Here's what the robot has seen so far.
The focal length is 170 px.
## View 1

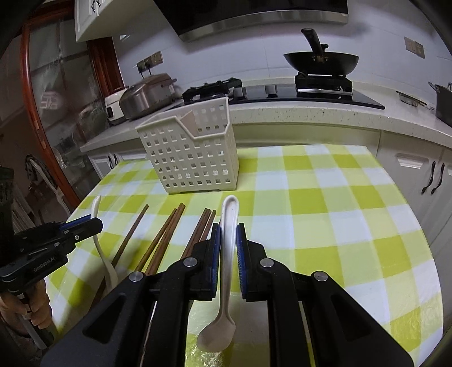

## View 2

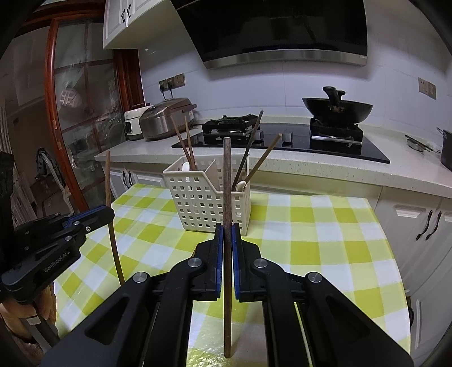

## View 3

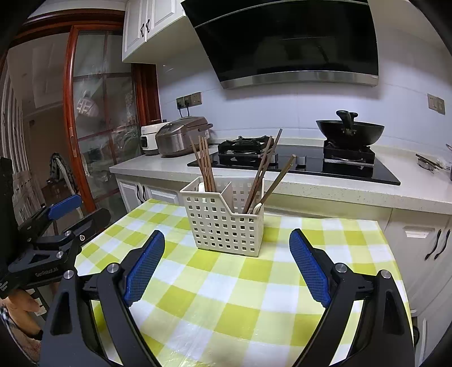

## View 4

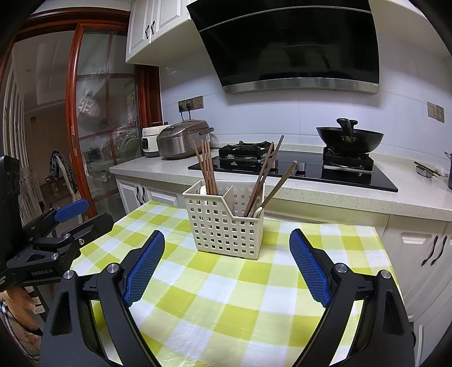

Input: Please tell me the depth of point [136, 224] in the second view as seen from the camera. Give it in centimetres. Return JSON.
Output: {"estimate_cm": 41.2}
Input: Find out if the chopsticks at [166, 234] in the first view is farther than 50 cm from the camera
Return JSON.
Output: {"estimate": false}
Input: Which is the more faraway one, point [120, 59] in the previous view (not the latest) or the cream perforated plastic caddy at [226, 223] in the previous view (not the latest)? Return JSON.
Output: {"estimate": "point [120, 59] in the previous view (not the latest)"}
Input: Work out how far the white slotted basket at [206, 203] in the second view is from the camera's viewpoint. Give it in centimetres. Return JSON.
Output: {"estimate_cm": 31.9}
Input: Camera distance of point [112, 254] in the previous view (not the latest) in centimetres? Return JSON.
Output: {"estimate_cm": 35.9}
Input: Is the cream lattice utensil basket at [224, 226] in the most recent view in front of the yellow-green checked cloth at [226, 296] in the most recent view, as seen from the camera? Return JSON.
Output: {"estimate": false}
